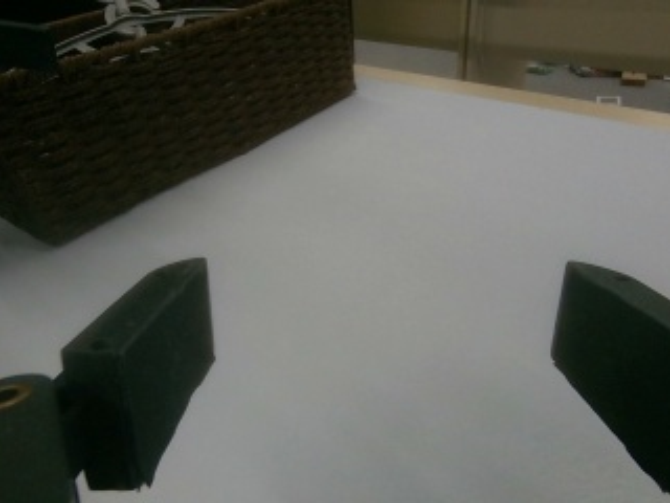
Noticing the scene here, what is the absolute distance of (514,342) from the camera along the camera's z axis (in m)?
0.232

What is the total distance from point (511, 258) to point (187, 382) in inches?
9.54

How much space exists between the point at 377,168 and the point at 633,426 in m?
0.330

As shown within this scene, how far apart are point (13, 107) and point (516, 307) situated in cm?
33.3

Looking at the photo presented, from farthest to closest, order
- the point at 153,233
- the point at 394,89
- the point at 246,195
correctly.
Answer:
1. the point at 394,89
2. the point at 246,195
3. the point at 153,233

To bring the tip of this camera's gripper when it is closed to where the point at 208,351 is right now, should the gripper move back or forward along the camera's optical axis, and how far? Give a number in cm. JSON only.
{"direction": "back", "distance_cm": 1.9}

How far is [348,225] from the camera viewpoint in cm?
33.0

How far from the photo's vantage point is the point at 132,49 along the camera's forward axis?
0.336 meters

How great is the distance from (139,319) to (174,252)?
0.265m

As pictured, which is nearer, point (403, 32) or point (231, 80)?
point (231, 80)

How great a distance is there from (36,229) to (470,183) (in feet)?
1.080

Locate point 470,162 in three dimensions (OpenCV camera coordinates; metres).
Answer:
(0.114, -0.075, 0.383)

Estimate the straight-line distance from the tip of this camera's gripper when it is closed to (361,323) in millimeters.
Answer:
145

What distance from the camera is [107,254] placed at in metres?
0.330

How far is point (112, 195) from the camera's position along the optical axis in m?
0.359

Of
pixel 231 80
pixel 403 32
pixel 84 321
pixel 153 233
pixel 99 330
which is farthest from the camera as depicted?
pixel 403 32

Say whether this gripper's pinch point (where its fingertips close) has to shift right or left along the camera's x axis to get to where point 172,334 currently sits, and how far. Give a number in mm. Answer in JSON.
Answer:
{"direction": "left", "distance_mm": 39}

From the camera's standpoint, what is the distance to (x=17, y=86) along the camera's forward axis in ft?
0.954

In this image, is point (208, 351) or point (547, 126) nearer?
point (208, 351)

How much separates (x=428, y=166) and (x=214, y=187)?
0.184 m

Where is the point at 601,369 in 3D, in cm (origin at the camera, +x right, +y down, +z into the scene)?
(5.0, 2.2, 8.4)

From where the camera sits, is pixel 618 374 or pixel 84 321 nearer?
pixel 618 374

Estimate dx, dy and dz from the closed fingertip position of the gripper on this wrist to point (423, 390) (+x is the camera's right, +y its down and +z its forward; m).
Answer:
(0.032, 0.060, 0.104)

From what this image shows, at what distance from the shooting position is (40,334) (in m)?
0.273

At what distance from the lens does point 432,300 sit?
0.262 meters

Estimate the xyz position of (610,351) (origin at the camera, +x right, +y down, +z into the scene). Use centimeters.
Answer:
(5.1, 1.8, 8.2)

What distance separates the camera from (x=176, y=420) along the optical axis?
0.080 meters
